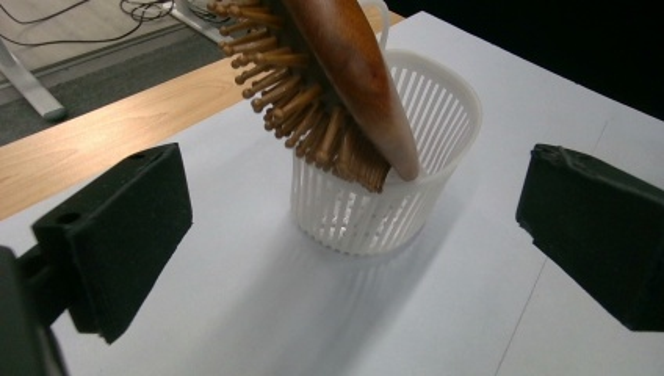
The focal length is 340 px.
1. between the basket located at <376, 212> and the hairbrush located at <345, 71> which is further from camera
the basket
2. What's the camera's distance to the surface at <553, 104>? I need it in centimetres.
about 42.1 centimetres
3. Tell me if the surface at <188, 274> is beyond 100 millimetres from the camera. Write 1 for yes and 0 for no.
1
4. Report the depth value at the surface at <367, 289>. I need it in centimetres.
about 23.2 centimetres
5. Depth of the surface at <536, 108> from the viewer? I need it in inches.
about 16.1 inches
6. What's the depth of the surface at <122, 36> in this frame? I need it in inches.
about 61.2 inches
